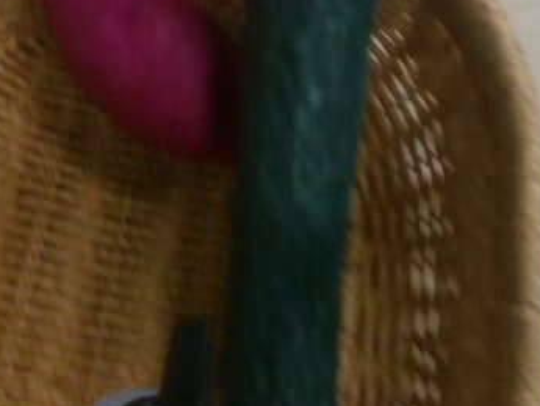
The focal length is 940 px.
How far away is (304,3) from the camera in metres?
0.26

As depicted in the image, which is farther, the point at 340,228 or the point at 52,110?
the point at 52,110

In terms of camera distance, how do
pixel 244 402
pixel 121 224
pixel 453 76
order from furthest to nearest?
pixel 121 224 → pixel 453 76 → pixel 244 402

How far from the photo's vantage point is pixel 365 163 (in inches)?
13.07

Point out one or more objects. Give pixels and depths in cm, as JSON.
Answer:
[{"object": "magenta vegetable", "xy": [133, 35], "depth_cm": 30.2}]

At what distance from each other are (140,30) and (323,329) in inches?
4.47

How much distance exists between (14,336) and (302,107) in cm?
13.3

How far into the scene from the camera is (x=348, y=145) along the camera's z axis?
26.2cm

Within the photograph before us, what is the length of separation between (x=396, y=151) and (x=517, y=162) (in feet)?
0.21

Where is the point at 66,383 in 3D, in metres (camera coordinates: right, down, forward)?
(-0.067, 0.059, 0.312)

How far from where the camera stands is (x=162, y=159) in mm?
337

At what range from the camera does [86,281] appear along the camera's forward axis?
0.32m

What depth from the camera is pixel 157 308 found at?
32.0cm

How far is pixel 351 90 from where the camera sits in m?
0.26

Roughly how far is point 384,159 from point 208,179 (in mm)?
62

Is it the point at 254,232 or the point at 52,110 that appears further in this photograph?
the point at 52,110

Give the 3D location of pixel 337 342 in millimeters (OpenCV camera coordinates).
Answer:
(19, 39, 269)

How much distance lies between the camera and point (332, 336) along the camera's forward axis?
0.876ft
